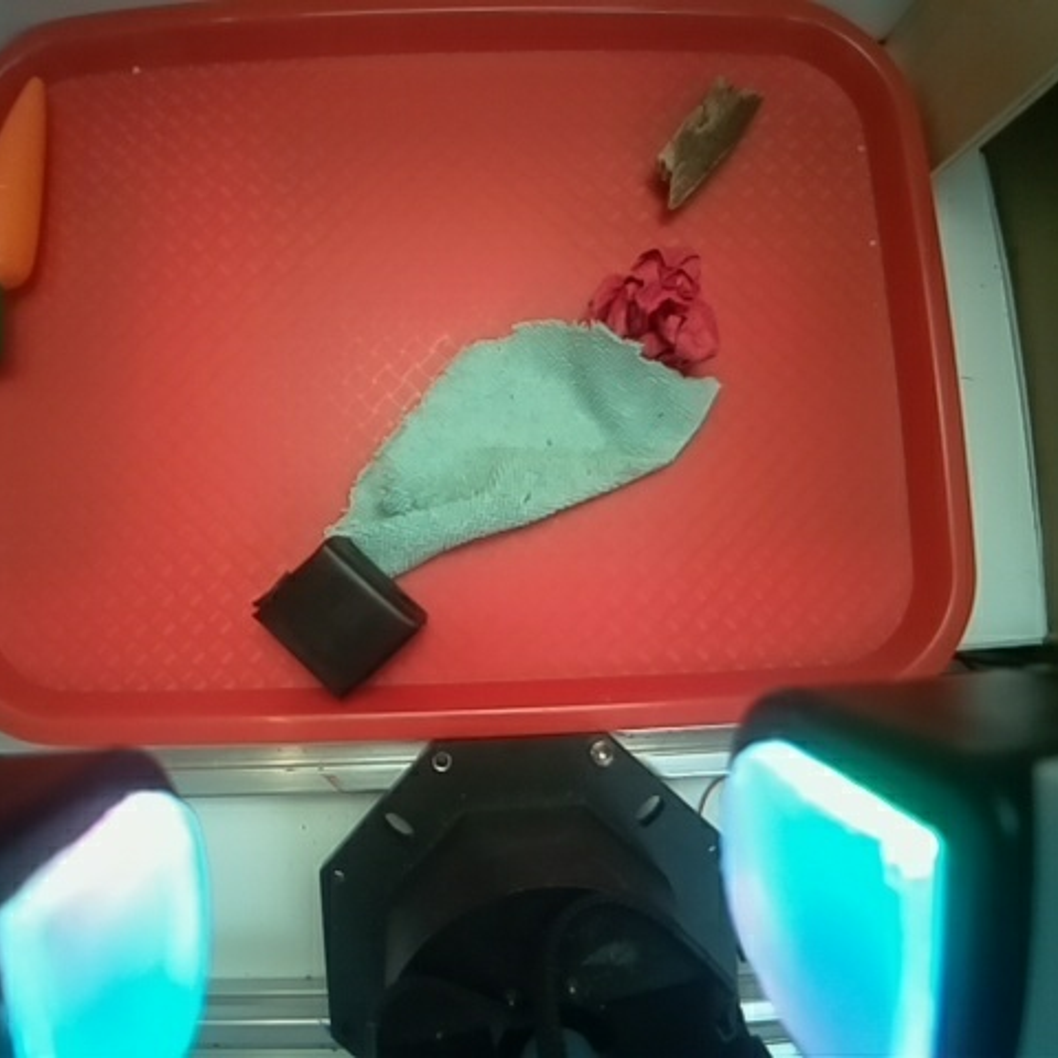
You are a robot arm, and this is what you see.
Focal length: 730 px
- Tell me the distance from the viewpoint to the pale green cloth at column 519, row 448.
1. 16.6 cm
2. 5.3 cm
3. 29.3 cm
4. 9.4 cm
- 3
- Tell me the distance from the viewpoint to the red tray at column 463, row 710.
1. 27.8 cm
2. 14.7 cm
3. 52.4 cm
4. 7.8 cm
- 1
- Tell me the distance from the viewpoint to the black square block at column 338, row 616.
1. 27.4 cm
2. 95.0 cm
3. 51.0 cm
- 1
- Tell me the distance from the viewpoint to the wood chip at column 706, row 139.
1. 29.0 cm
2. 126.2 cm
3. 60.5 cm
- 1
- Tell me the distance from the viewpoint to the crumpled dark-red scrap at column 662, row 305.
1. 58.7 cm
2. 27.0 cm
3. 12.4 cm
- 2
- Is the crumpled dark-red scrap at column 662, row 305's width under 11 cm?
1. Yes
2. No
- 1
